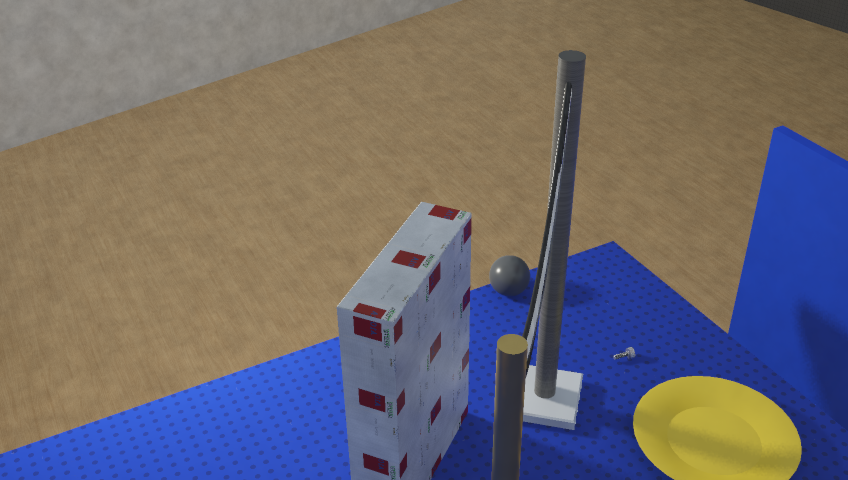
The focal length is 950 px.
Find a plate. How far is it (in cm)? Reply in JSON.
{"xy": [715, 431], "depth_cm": 110.4}
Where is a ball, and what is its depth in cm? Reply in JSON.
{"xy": [509, 275], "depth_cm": 128.5}
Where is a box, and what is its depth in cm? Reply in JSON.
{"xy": [408, 348], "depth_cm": 88.7}
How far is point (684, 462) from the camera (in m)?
1.065
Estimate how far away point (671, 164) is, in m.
3.403
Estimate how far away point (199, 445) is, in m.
1.102
